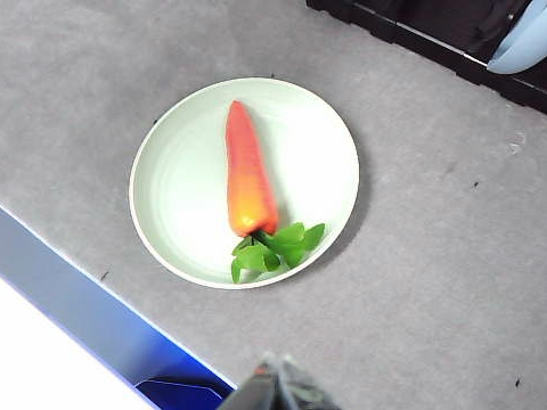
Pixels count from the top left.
Suppose I mirror this picture across its vertical axis. Would the plate at x=179, y=211 then appear on the left or right?
Answer:
Right
Stitching this image onto the right end of a panorama, would the plate at x=179, y=211 sit nearer the stitch line than the far edge?
Answer:
Yes
